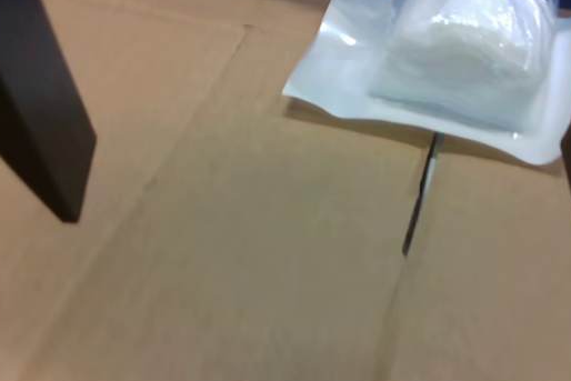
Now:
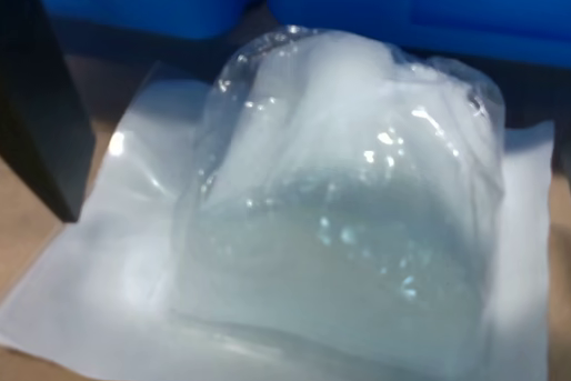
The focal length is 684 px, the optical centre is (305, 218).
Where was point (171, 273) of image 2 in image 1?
[372, 74]
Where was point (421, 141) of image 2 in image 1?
[515, 1]
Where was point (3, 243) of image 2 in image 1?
[270, 63]
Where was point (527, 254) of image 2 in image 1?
[566, 76]
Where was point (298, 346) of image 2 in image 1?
[441, 108]
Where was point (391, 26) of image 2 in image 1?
out of view
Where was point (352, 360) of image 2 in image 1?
[469, 116]
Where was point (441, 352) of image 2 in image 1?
[517, 111]
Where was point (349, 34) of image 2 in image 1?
out of view
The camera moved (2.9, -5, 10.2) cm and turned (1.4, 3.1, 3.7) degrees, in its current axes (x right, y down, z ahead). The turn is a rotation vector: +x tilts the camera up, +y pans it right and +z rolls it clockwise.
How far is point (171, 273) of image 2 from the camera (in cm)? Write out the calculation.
Same point in image 1: (372, 74)
Lens distortion: small
With the camera's turn undone = (372, 74) rotated by (-1.4, -3.1, -3.7) degrees = (326, 89)
Shift in y = 89 - 273 = -184 px
Pixels from centre = 89 - 218 = -129 px
Depth = (focal length * move down - pixels from centre * move ahead) / shift = (684 * (-5) - (-129) * 10.2) / (-184) = (-3420 - (-1315.8)) / (-184) = -2104.2 / (-184) = 11.4 cm
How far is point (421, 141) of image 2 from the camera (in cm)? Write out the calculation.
Same point in image 1: (515, 1)
Lens distortion: small
With the camera's turn undone = (515, 1) rotated by (-1.4, -3.1, -3.7) degrees = (460, 11)
Shift in y = 11 - 141 = -130 px
Pixels from centre = 11 - 218 = -207 px
Depth = (focal length * move down - pixels from centre * move ahead) / shift = (684 * (-5) - (-207) * 10.2) / (-130) = (-3420 - (-2111.4)) / (-130) = -1308.6 / (-130) = 10.1 cm
